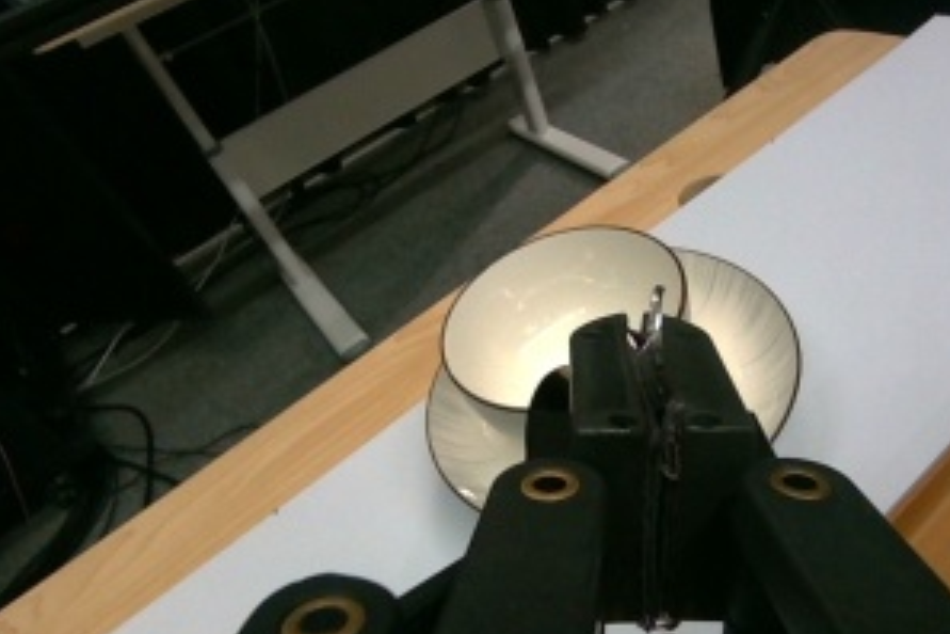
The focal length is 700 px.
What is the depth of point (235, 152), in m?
1.514
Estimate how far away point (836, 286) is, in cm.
37.8
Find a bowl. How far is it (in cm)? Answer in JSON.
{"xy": [580, 276], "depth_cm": 35.4}
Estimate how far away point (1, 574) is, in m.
1.265
